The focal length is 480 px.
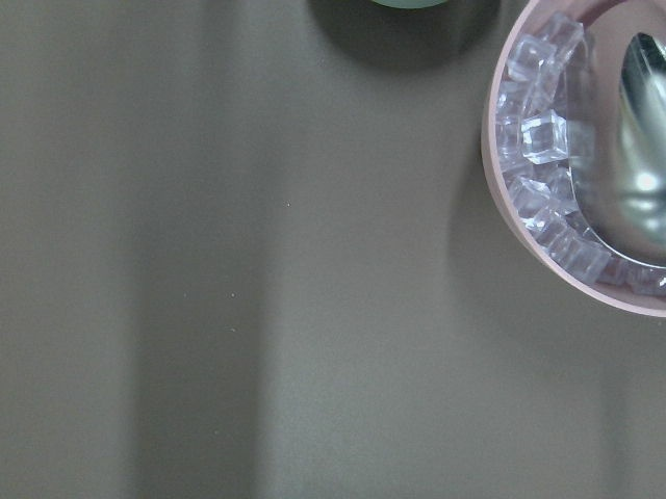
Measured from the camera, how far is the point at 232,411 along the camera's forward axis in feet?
1.123

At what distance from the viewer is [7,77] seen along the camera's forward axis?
33.5 centimetres

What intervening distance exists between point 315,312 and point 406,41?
0.656 ft

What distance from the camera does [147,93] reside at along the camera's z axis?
0.336 m

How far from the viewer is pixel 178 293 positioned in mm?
340

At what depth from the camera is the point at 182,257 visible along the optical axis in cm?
33.9

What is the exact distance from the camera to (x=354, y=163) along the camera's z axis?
1.106 ft

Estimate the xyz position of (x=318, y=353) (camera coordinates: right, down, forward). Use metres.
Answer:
(-0.011, 0.075, 0.341)

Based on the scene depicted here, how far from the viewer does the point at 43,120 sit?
0.336 metres

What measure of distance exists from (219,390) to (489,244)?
8.56 inches

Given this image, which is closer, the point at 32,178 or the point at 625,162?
the point at 625,162

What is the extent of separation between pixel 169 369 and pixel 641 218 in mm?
308

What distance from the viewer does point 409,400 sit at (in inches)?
13.47

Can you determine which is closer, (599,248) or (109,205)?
(599,248)

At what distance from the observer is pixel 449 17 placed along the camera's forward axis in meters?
0.334

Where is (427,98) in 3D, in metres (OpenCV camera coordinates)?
(0.065, -0.105, 0.336)

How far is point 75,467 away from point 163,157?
0.230m

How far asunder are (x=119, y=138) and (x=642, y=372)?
1.328 feet

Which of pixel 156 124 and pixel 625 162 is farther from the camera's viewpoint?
pixel 156 124

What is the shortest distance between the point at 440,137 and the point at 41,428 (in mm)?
351

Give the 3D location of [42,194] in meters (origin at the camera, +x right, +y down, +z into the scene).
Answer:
(-0.205, -0.037, 0.338)
